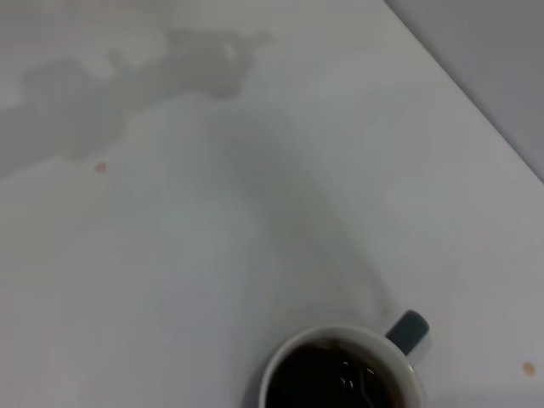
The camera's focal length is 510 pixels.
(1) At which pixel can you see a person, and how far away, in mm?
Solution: There isn't a person in this view.
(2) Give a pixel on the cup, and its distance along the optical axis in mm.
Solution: [340, 373], 312 mm
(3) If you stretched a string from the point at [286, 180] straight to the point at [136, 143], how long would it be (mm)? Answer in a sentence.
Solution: Measured in 3D, the distance from the point at [286, 180] to the point at [136, 143] is 122 mm.
